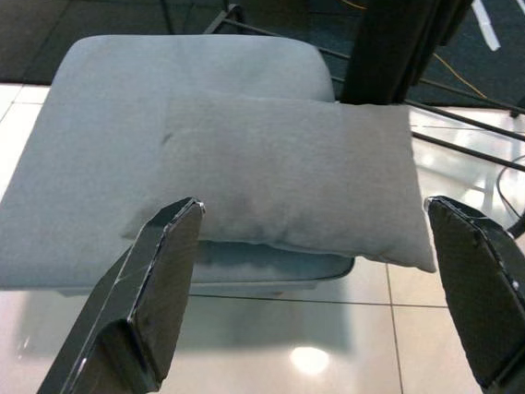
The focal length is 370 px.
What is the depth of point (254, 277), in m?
0.56
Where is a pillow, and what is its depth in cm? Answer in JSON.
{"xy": [288, 183], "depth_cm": 49.4}
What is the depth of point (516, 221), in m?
1.03
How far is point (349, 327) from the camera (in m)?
0.85
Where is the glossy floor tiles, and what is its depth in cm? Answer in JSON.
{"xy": [306, 357], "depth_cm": 80.7}
